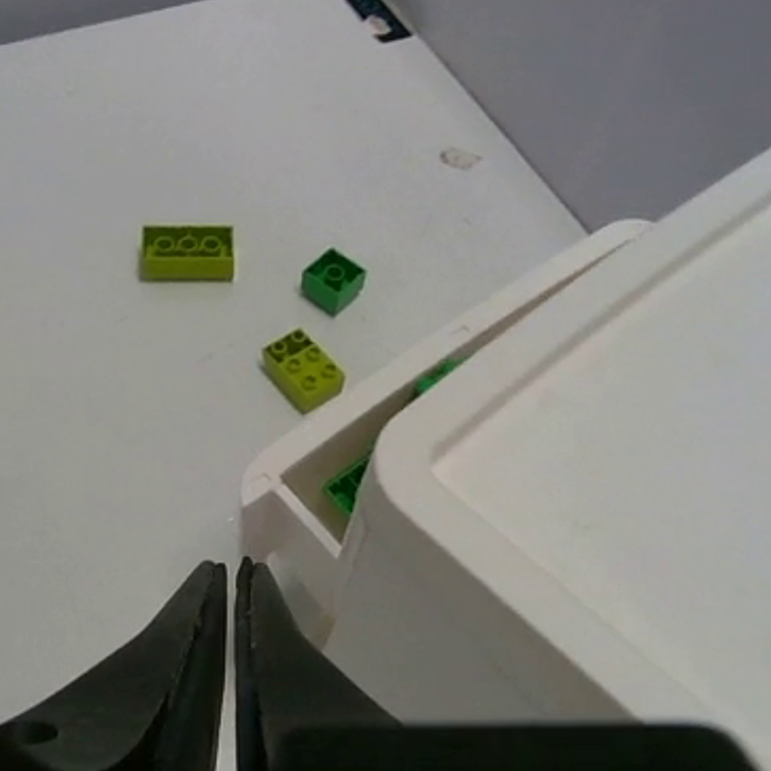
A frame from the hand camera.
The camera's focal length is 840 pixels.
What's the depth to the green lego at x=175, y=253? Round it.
58 centimetres
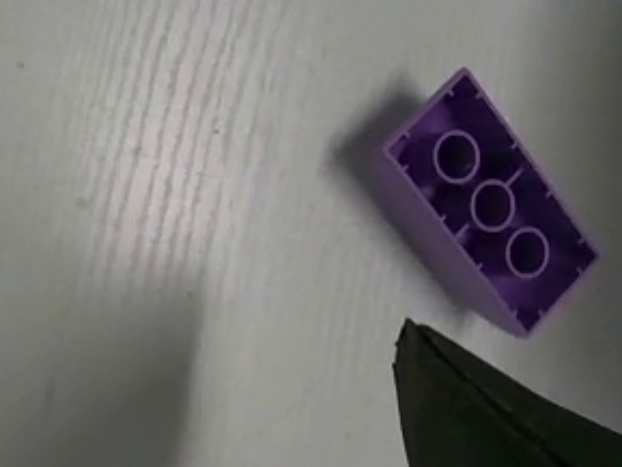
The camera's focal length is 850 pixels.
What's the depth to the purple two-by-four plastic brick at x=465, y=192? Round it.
21 centimetres
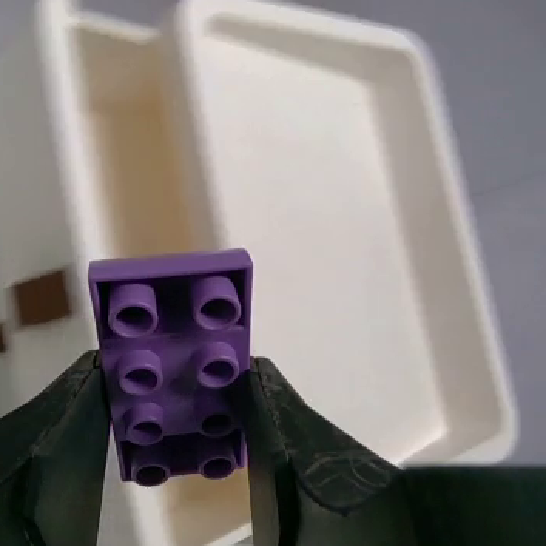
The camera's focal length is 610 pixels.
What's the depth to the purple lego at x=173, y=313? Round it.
13 centimetres
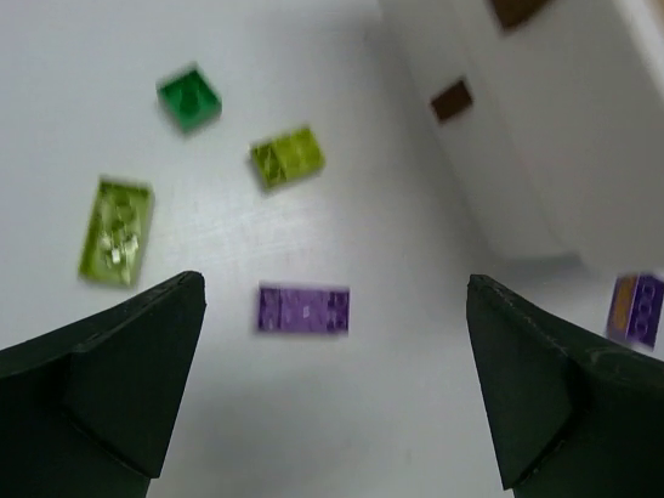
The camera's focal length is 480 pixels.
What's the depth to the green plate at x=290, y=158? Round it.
34 centimetres
